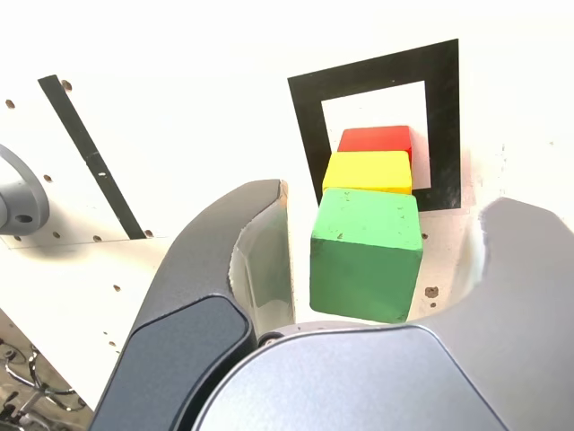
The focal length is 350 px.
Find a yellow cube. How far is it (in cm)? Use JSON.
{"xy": [369, 171], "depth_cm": 16.6}
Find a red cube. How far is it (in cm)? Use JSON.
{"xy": [378, 140], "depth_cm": 20.2}
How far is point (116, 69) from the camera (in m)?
0.243
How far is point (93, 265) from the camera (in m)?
0.371
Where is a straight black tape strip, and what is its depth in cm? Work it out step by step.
Pixel: (90, 156)
Endpoints: (46, 77), (138, 238)
Apparent size = sqrt((138 - 46)^2 + (238 - 77)^2) = 185 px
Physical size ≈ 14.8 cm
Depth = focal length * physical size / apparent size = 350 * 14.8 / 185 = 28.0 cm
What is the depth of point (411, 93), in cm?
20.6
